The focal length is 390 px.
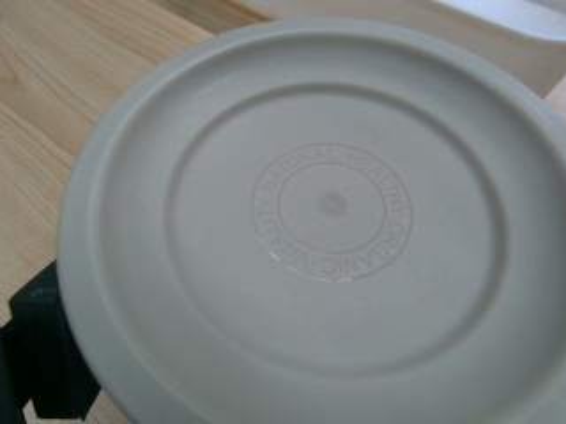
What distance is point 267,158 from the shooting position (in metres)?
0.084

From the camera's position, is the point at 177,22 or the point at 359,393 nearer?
the point at 359,393

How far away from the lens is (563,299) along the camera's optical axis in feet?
0.217

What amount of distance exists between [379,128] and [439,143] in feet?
0.045

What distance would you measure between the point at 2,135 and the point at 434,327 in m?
0.199

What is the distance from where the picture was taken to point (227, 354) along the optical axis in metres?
0.062

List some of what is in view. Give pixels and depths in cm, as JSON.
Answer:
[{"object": "tub", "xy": [513, 50], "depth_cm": 13.7}]

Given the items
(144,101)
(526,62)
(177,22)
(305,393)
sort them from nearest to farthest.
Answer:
1. (305,393)
2. (144,101)
3. (526,62)
4. (177,22)

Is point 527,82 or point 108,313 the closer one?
point 108,313

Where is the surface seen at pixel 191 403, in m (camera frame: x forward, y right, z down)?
(0.054, -0.013, 0.028)

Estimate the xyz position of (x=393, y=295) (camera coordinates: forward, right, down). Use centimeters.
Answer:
(7.1, 2.0, 1.5)

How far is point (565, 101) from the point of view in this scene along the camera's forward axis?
0.188 meters

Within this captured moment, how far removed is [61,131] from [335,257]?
0.159 meters

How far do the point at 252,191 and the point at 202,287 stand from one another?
0.023 metres

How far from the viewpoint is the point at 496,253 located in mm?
74

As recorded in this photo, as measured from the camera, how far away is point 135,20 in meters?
0.221

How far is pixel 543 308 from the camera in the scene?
66 millimetres

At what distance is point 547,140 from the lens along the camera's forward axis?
7.9 centimetres
